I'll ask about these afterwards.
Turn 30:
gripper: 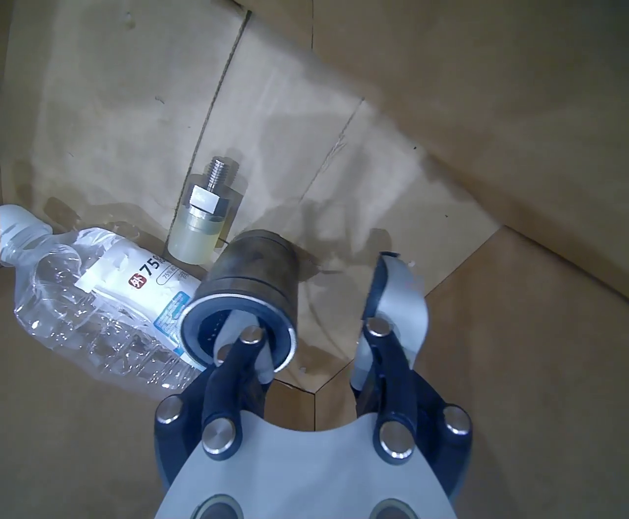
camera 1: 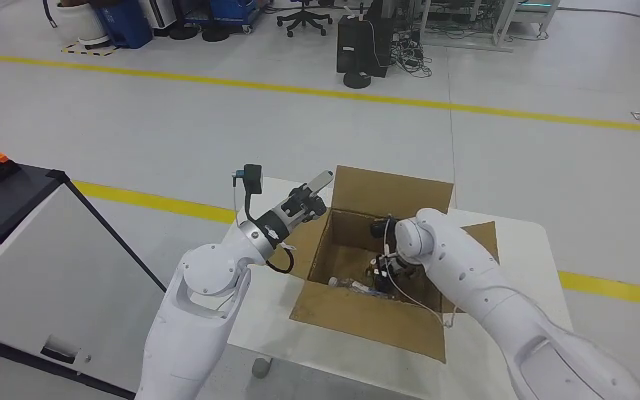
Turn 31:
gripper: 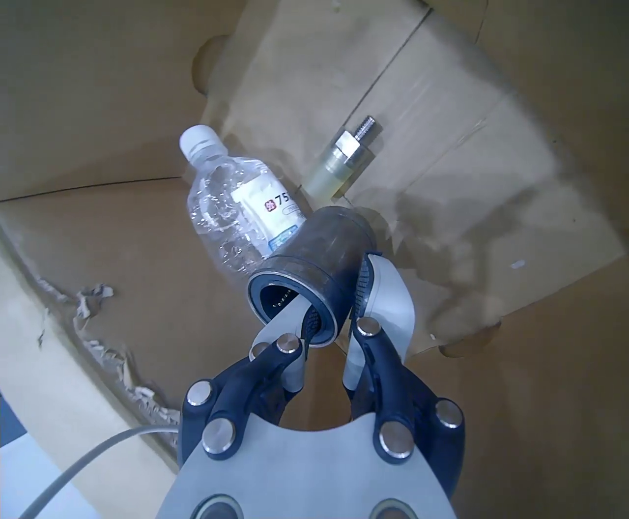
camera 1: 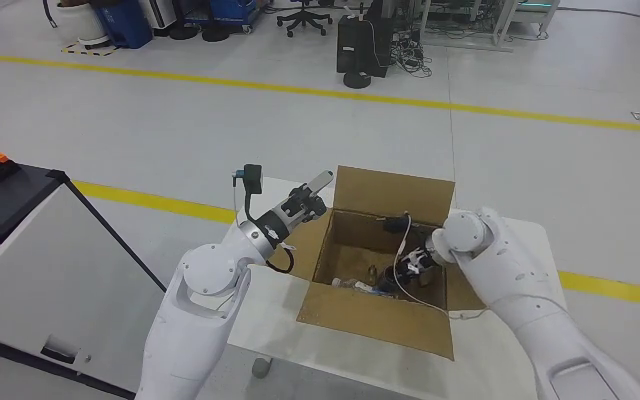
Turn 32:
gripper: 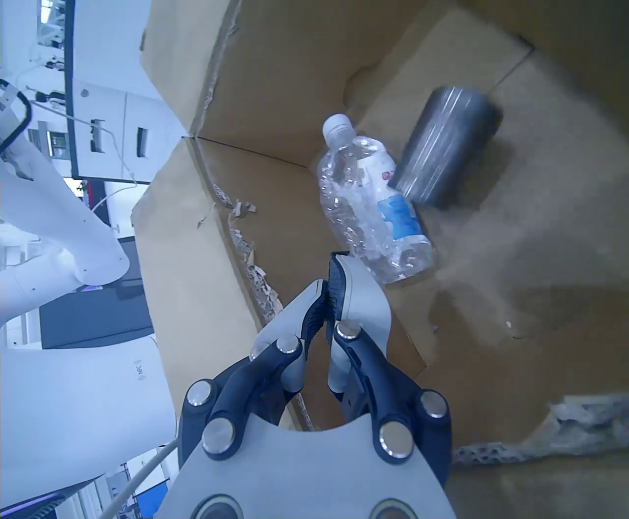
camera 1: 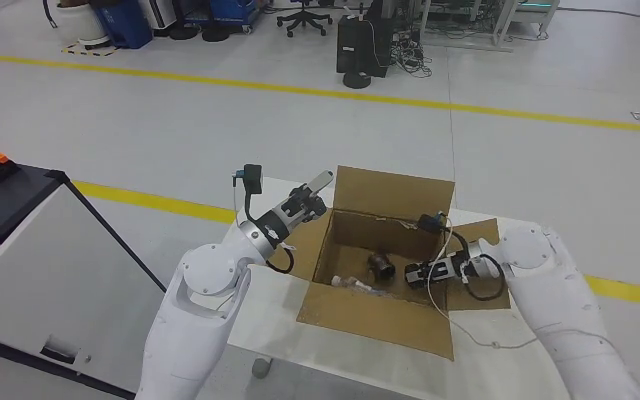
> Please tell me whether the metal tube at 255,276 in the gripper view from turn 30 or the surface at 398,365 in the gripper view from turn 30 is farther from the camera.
The metal tube at 255,276 in the gripper view from turn 30.
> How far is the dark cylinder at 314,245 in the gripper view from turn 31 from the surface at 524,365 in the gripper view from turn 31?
Around 130 mm.
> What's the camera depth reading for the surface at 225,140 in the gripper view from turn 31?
Around 220 mm.
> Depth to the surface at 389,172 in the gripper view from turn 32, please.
Around 223 mm.
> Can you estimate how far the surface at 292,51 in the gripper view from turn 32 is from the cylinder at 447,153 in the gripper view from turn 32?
Around 167 mm.
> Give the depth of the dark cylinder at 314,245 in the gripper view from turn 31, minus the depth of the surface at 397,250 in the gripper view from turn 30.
-26 mm.
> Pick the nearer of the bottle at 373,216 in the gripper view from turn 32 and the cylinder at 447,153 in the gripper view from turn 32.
The cylinder.
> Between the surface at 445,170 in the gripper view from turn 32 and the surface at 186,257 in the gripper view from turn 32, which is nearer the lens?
The surface at 445,170 in the gripper view from turn 32.
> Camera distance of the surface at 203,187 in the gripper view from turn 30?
Around 138 mm.
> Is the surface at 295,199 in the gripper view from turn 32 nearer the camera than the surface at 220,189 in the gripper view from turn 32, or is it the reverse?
The surface at 220,189 in the gripper view from turn 32.
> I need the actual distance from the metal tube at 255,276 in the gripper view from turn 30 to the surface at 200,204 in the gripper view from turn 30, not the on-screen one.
Around 56 mm.
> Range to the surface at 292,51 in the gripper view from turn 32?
Around 203 mm.
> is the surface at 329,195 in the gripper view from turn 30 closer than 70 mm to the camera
No.
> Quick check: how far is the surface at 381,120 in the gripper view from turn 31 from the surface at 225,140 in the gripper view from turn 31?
Around 145 mm.
